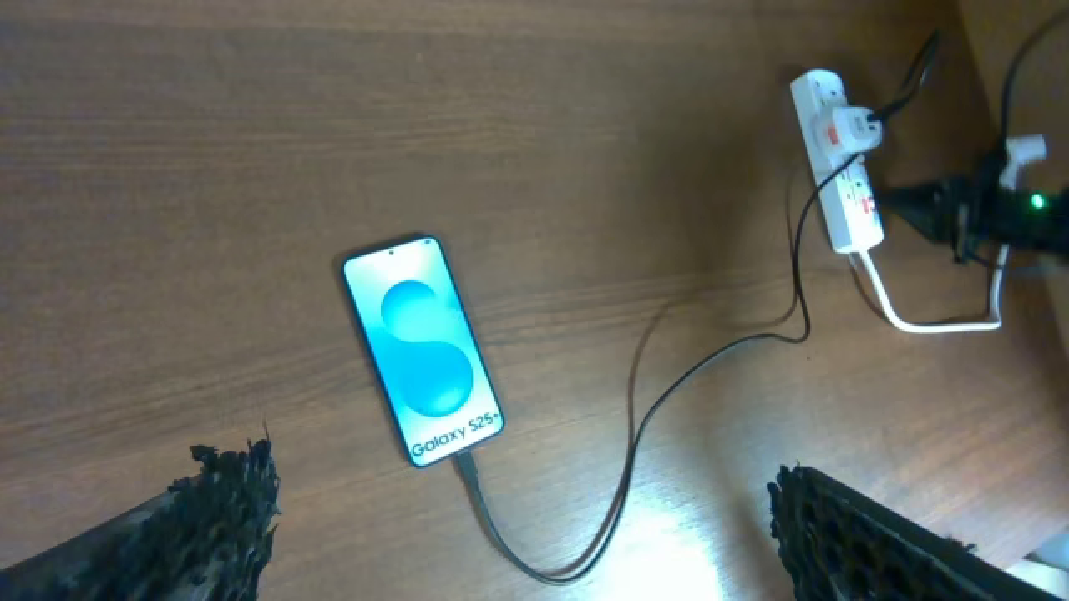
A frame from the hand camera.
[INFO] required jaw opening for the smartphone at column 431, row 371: 0.071 metres
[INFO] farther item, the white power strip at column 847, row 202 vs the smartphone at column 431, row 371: The white power strip
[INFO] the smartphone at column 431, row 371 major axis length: 0.159 metres
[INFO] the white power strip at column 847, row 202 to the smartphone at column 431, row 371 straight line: 0.487 metres
